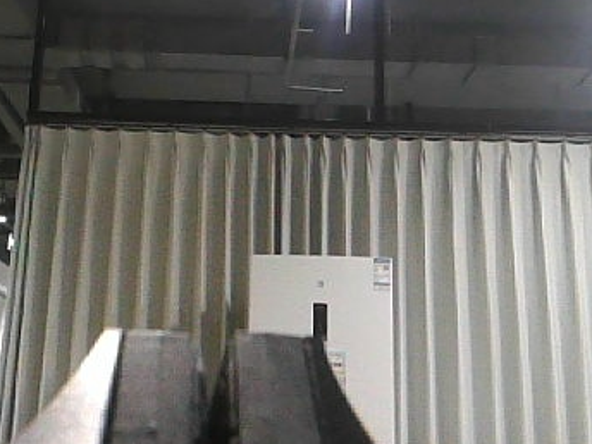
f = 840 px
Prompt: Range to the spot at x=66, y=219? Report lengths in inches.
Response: 170.9 inches

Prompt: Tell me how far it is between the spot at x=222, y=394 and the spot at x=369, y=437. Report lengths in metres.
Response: 0.020 metres

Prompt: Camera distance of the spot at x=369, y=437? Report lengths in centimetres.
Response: 9.1 centimetres

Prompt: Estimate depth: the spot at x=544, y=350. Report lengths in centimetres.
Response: 427.4 centimetres

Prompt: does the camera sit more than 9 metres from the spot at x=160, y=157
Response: No

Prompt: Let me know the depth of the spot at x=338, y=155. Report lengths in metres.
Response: 4.510 metres

